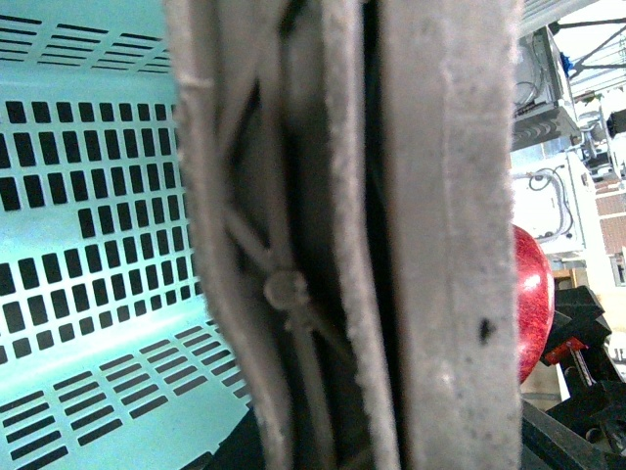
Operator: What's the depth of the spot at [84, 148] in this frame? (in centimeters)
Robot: 26.3 cm
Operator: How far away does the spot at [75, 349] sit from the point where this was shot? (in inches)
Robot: 11.2 in
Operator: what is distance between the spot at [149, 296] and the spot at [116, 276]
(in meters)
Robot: 0.031 m
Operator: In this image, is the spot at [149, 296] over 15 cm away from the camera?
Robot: yep
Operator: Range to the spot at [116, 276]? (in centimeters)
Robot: 29.6 cm
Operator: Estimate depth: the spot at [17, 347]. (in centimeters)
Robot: 25.8 cm
